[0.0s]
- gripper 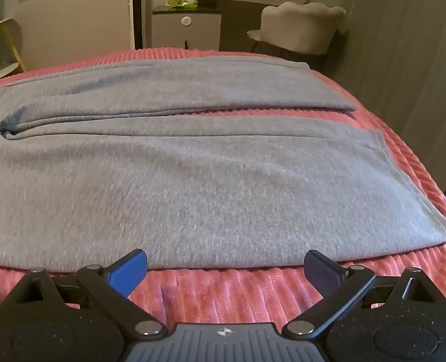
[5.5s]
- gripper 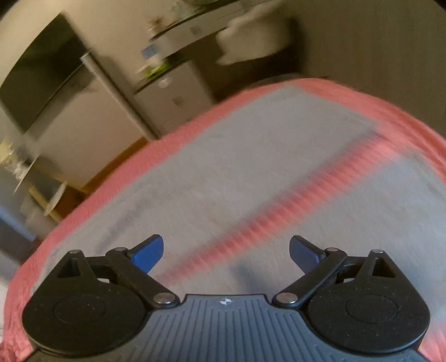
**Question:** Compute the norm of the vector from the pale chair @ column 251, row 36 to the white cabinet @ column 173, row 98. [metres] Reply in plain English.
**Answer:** About 0.65 m apart.

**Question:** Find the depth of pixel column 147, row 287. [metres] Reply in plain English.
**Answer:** 0.06 m or so.

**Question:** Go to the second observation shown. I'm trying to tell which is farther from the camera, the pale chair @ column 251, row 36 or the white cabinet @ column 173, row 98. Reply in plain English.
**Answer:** The white cabinet.

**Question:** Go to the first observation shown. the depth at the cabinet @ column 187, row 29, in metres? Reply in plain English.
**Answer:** The cabinet @ column 187, row 29 sits about 1.36 m away.

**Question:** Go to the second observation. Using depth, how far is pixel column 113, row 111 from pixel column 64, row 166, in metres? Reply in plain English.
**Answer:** They're about 0.81 m apart.

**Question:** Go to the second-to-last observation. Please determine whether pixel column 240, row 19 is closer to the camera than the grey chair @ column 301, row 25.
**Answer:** no

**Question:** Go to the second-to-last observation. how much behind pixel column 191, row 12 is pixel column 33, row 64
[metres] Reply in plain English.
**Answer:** Pixel column 33, row 64 is 0.30 m farther back.

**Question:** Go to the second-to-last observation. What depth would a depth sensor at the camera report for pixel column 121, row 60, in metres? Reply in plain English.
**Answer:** I'd estimate 0.56 m.

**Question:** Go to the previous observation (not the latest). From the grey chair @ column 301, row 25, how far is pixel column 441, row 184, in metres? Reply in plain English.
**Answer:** About 1.04 m.

